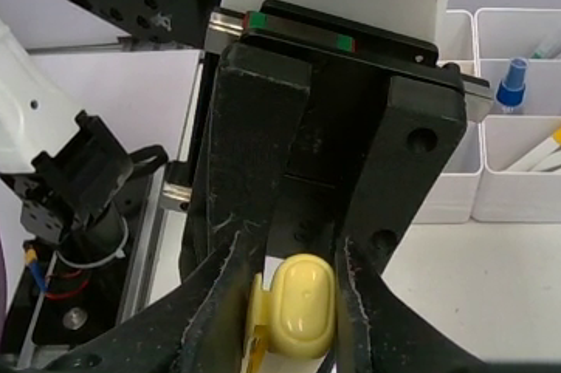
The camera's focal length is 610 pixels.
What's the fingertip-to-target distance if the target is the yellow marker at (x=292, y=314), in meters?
0.031 meters
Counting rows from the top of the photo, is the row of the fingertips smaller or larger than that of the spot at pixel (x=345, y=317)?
smaller
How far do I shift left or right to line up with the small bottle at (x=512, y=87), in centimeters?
right 17.4 centimeters
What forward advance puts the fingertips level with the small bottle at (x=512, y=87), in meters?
0.321 meters
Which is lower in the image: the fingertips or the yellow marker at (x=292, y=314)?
the yellow marker at (x=292, y=314)
